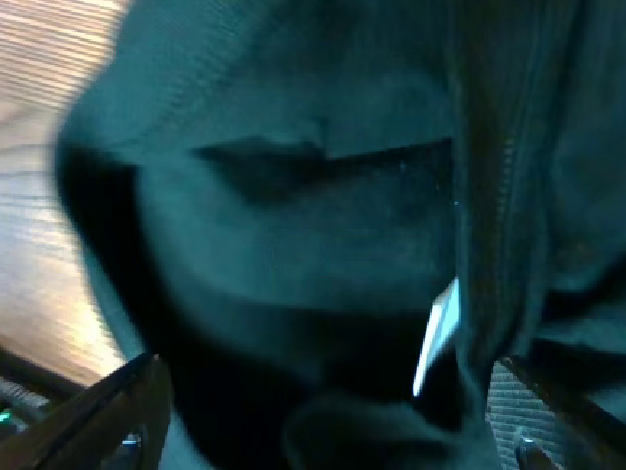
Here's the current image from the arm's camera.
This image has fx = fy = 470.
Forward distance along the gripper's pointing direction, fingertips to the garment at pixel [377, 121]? 3.6 cm.
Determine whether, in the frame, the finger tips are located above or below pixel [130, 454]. Above.
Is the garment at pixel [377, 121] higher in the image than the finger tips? Yes.
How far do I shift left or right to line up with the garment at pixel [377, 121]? Right by 1.1 cm.
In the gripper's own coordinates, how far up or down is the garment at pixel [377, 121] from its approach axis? Up by 4.4 cm.
